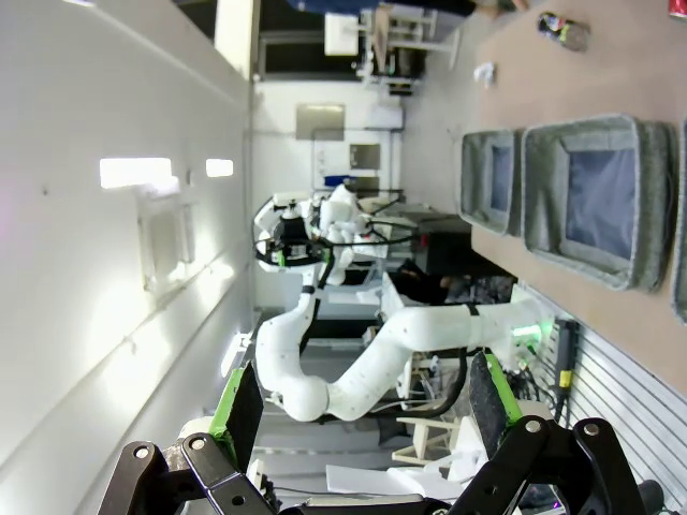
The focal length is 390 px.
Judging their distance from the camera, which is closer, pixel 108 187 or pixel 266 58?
pixel 108 187

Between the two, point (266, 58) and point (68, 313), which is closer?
point (68, 313)

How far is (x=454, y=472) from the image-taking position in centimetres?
115.1

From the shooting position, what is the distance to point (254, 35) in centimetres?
593.3

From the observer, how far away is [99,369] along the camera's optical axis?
205.2cm

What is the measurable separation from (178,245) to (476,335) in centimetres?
311.5

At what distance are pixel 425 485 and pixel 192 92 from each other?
399.9cm

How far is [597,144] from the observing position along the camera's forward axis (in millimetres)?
508

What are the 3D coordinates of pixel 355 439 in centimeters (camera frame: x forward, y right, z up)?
(355.9, 14.8, -166.3)

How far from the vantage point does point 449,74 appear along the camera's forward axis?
12.486 feet

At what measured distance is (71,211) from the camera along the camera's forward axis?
72.35 inches

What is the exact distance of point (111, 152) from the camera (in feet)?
7.328

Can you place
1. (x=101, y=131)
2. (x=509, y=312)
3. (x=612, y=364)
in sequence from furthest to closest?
(x=101, y=131) > (x=509, y=312) > (x=612, y=364)

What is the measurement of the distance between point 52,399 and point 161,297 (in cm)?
155.6

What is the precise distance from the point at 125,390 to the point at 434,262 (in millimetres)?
2156

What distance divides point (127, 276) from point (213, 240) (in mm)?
1953

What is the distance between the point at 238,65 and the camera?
5.663m

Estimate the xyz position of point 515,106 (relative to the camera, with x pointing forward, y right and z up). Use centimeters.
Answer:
(79.5, 40.2, 36.7)

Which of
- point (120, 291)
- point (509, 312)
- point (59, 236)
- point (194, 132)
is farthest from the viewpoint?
point (194, 132)

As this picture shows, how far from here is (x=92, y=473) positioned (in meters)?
1.773

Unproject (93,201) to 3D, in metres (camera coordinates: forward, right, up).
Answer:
(2.065, -1.504, 0.399)

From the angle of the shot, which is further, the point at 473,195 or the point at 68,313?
the point at 68,313

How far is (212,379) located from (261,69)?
16.601 feet
